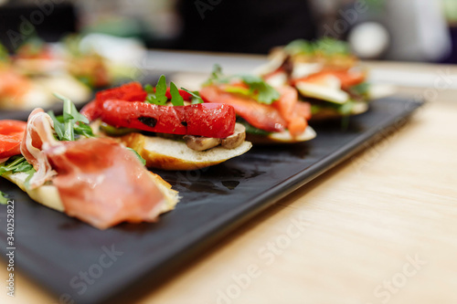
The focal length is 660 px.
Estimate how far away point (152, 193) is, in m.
0.29
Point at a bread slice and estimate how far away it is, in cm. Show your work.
Location: (178, 152)
Endpoints: (120, 140), (247, 151)
Size in pixels = sqrt((247 - 120)^2 + (151 - 140)^2) = 127 px
Physical size: about 6.8 cm
Distance = focal length * physical size / size in pixels = 660 * 6.8 / 127 = 35.3 cm
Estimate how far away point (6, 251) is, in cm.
27.5
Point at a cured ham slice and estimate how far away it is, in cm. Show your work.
Location: (92, 176)
Endpoints: (23, 140), (160, 213)
Size in pixels = sqrt((160 - 23)^2 + (213 - 140)^2) = 155 px
Physical size: about 7.0 cm
Distance = focal length * physical size / size in pixels = 660 * 7.0 / 155 = 29.8 cm
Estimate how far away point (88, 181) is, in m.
0.30
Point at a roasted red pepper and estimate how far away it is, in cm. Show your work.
Location: (172, 118)
Endpoints: (101, 113), (235, 121)
Size in pixels = sqrt((235 - 101)^2 + (121 - 113)^2) = 134 px
Physical size: about 7.0 cm
Distance = focal length * physical size / size in pixels = 660 * 7.0 / 134 = 34.5 cm
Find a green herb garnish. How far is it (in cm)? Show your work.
Location: (251, 83)
Endpoints: (211, 75), (279, 97)
Size in pixels = sqrt((279 - 211)^2 + (97 - 75)^2) = 71 px
Physical size: about 4.3 cm
Distance = focal length * physical size / size in pixels = 660 * 4.3 / 71 = 40.0 cm
